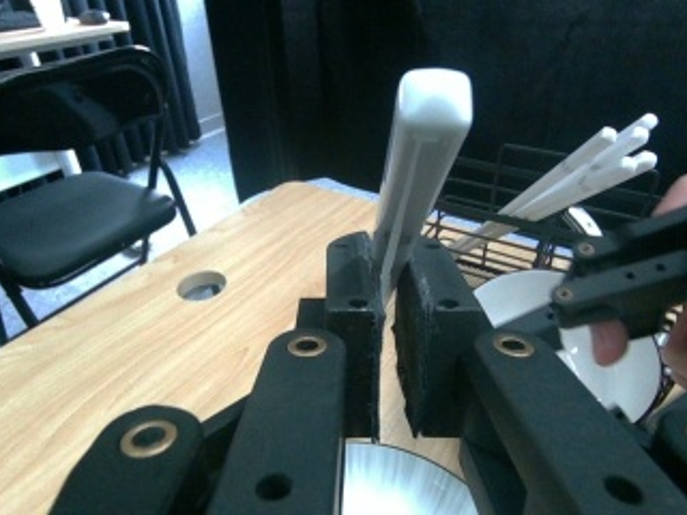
Operator: Which sits further from the lens, the spot at pixel (685, 395) or the spot at pixel (181, 151)? Use a full sentence.
Robot: When the spot at pixel (181, 151) and the spot at pixel (685, 395) are compared by camera distance, the farther is the spot at pixel (181, 151).
Operator: Not the pixel distance, the real one: how far is the spot at pixel (634, 295) from the spot at pixel (140, 170)? Use a full sentence.
Robot: The actual distance between the spot at pixel (634, 295) and the spot at pixel (140, 170) is close to 95.6 in.
Operator: i need the depth for the spot at pixel (140, 170)
Use a full sentence.
Robot: Judging by eye, the spot at pixel (140, 170) is 90.0 in from the camera.
Operator: Need depth of the spot at pixel (608, 76) from the camera. Use a full sentence.
Robot: Looking through the camera, the spot at pixel (608, 76) is about 42.3 in away.
Operator: Give me the depth of the spot at pixel (170, 129). Use a full sentence.
Robot: The image puts the spot at pixel (170, 129) at a depth of 93.9 in.
Operator: Work out how far the spot at pixel (572, 292) is from the camera's viewpoint. Use a full sentence.
Robot: Seen from the camera, the spot at pixel (572, 292) lies at a depth of 7.1 in.
Operator: Estimate the distance between the camera and the spot at pixel (634, 295). Use a full sentence.
Robot: The camera sees the spot at pixel (634, 295) at a depth of 6.8 in.
